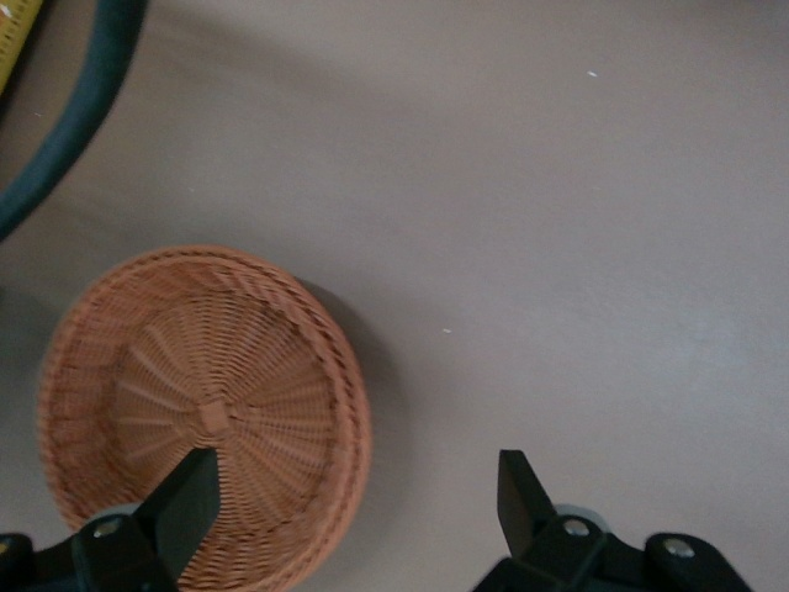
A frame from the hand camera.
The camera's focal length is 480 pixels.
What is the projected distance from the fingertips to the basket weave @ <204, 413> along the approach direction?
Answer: About 24.4 centimetres
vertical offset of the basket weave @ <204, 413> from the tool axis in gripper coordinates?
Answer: Down by 8.7 centimetres
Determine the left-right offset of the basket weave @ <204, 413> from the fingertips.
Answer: Left by 15.6 centimetres
